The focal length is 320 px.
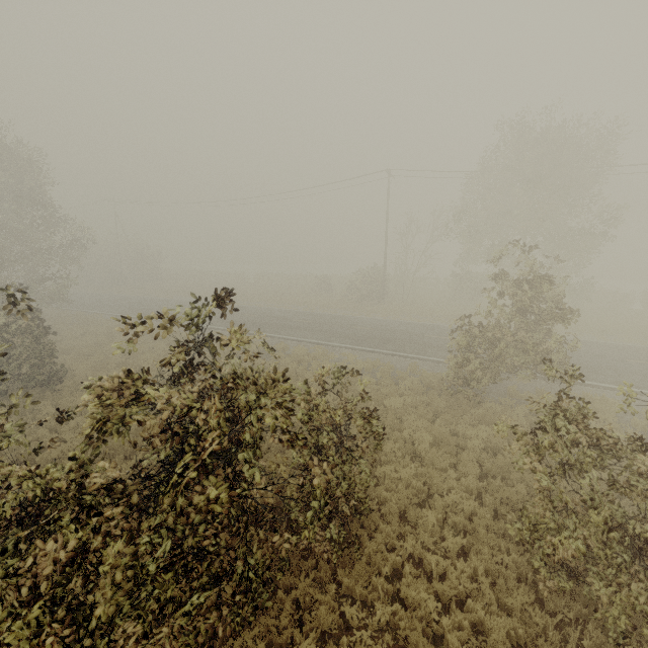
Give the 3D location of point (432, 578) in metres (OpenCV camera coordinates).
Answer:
(2.24, 5.24, 6.67)

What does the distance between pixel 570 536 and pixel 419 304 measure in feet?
88.4

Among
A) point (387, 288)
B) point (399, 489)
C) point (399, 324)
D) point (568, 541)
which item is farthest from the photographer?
point (387, 288)

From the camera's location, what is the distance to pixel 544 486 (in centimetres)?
572

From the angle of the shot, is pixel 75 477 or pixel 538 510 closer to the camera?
pixel 75 477

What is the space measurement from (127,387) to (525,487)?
9654 millimetres

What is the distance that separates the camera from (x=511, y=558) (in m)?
6.77

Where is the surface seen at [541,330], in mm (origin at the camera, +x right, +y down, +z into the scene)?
(8515, 258, 12703)

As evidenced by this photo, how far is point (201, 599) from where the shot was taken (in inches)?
138

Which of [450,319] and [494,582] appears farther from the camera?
[450,319]

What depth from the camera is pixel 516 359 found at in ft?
38.6

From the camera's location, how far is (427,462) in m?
9.62

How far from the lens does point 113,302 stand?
111ft

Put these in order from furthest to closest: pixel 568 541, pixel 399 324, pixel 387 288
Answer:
pixel 387 288 → pixel 399 324 → pixel 568 541

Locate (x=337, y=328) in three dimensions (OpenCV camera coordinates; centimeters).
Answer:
(97, 32, 2294)

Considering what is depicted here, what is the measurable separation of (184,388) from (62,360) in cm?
1832

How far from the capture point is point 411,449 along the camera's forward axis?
10438 millimetres

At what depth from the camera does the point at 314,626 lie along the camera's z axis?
5.75 metres

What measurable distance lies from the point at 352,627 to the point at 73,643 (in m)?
4.81

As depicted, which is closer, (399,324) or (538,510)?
(538,510)

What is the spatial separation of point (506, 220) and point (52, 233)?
3429 centimetres

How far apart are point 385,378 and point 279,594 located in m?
10.1
